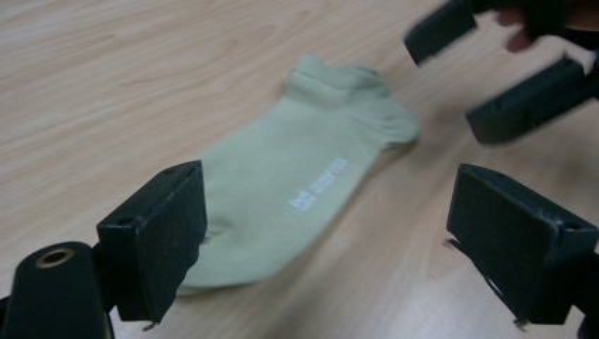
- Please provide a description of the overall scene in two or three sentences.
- A pale green ankle sock with light lettering lies on a light wood-grain surface. Dark gripper jaws are visible at the lower left and lower right edges of the view. At the upper right, another pair of dark jaws extends into the frame, with part of a person's fingers visible beside it.
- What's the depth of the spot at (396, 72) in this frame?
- 26.8 cm.
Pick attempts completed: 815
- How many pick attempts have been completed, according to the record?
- 815 pick attempts
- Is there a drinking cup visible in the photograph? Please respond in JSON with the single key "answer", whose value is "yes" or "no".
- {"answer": "no"}
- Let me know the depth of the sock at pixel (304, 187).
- 18.4 cm.
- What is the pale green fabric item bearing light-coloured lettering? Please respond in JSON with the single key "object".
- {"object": "sock"}
